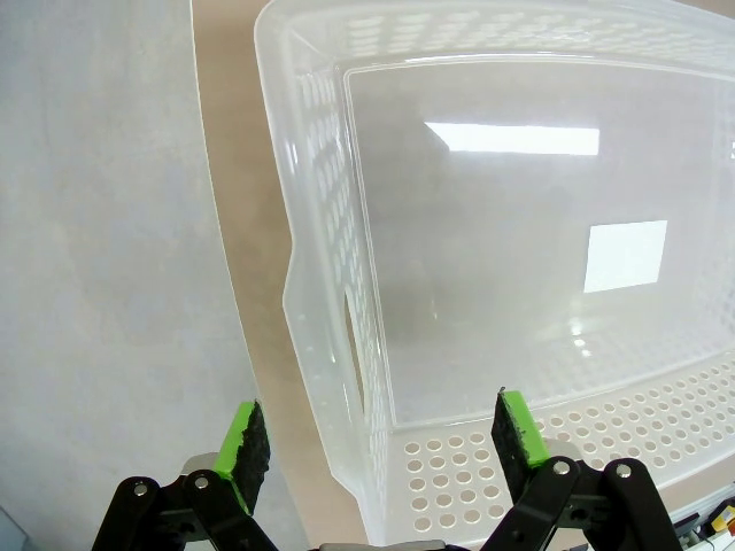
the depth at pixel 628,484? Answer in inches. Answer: 3.0 inches.
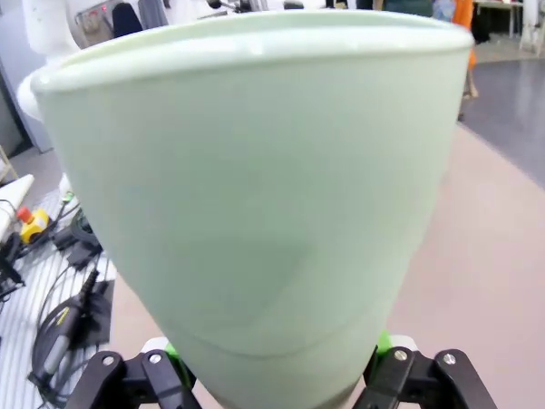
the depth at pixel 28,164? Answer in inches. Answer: 135.0 inches.
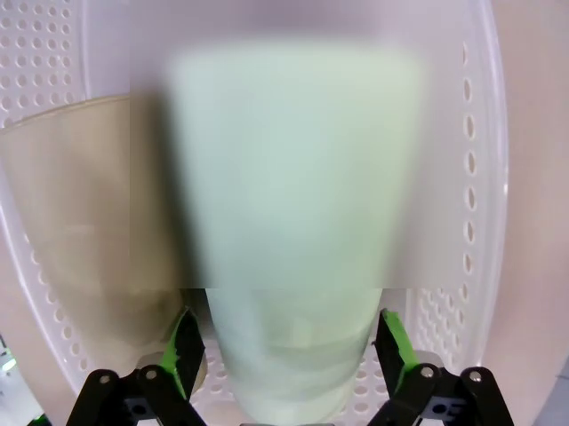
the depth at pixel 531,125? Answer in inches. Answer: 5.3 inches.
